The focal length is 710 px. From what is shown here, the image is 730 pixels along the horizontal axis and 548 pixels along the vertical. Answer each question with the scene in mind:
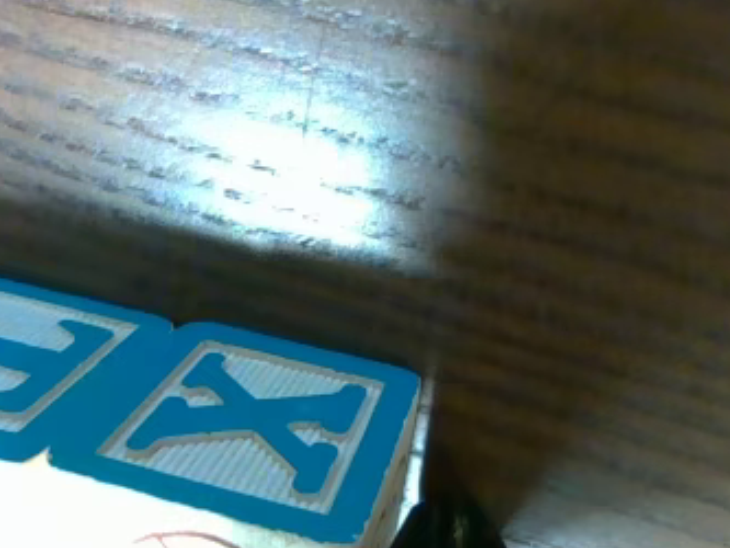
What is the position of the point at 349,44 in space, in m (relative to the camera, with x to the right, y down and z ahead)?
(-0.001, -0.024, 0.075)

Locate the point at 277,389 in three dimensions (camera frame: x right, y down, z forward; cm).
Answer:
(-1.0, 1.3, 8.3)

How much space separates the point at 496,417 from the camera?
87mm

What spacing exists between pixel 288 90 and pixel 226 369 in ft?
0.107

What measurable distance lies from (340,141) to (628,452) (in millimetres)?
51

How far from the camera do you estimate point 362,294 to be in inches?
3.36

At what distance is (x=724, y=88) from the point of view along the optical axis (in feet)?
0.218

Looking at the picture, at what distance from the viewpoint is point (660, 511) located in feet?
0.283

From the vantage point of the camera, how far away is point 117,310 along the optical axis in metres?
0.094

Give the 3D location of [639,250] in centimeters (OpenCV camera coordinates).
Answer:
(3.0, -0.3, 7.5)

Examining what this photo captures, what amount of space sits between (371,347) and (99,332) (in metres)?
0.033

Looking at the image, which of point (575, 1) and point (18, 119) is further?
point (18, 119)

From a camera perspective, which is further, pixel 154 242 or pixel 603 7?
pixel 154 242

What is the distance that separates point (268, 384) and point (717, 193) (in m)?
0.053

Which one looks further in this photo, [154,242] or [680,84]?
[154,242]

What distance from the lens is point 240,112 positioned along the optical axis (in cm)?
8.1

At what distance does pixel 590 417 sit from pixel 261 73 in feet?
0.180

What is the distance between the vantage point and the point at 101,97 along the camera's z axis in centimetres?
8.4

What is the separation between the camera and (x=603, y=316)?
0.078 metres

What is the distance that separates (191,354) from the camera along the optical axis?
0.286ft
